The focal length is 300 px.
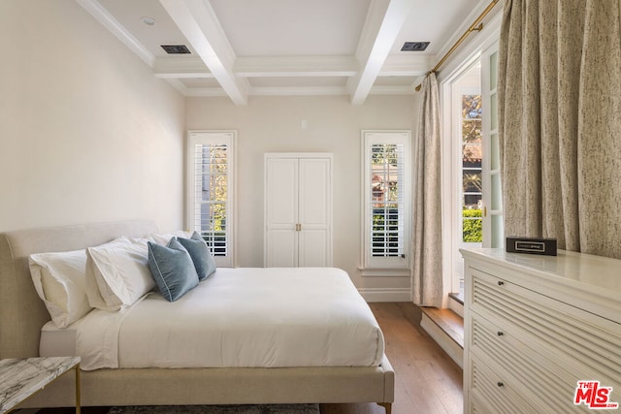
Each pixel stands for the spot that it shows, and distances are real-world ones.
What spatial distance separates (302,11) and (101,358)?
2.80 m

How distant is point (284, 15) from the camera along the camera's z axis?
2.49m

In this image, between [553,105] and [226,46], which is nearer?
[553,105]

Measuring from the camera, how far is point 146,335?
1.64 m

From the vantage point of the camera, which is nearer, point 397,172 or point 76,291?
point 76,291

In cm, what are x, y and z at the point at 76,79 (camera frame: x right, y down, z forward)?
(-169, -92, 213)

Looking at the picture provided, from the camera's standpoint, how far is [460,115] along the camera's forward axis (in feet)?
10.2

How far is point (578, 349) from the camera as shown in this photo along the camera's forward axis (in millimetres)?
879

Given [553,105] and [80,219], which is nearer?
[553,105]

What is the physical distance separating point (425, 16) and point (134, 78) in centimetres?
271

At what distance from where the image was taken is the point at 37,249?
1690 mm

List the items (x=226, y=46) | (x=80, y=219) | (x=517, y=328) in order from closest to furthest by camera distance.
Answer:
(x=517, y=328), (x=80, y=219), (x=226, y=46)

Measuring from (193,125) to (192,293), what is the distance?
8.79 ft

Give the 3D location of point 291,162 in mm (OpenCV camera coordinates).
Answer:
(-244, -575, 3811)

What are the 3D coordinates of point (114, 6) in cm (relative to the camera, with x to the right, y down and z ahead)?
(-153, -156, 230)

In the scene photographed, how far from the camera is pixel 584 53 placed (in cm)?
124

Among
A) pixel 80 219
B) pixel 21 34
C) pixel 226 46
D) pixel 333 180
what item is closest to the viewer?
pixel 21 34

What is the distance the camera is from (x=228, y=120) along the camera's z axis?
4.01 metres

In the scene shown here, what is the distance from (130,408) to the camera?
5.90 feet

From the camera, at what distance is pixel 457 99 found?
121 inches

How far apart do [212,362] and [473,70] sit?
141 inches

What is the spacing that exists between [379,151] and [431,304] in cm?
199

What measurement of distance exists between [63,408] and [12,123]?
1.75m
